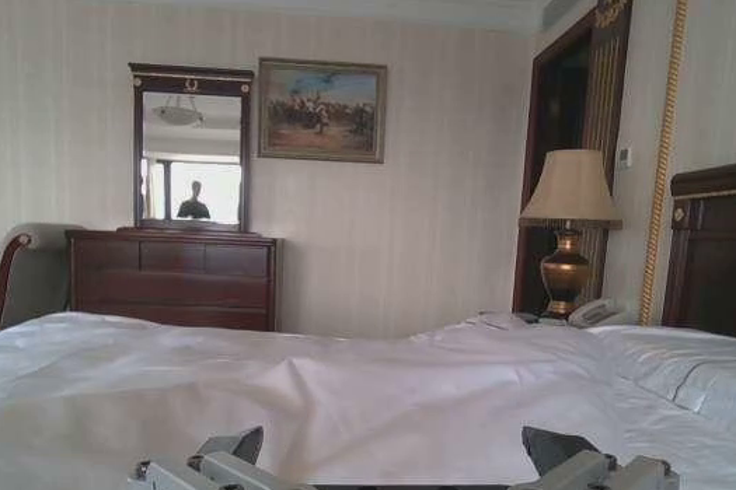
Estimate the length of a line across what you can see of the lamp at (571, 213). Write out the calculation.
Real size ≈ 58.8 cm
Edges: (543, 280), (599, 152)
Size in the image = sqrt((599 - 543)^2 + (280 - 152)^2) = 140 px
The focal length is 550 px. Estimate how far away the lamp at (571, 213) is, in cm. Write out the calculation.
Distance = focal length * real size / size in the image = 550 * 58.8 / 140 = 231.0 cm
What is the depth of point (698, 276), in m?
1.823
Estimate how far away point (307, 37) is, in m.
3.441
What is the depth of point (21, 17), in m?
3.310
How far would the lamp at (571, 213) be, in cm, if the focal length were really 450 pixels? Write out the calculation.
Distance = focal length * real size / size in the image = 450 * 58.8 / 140 = 189.0 cm
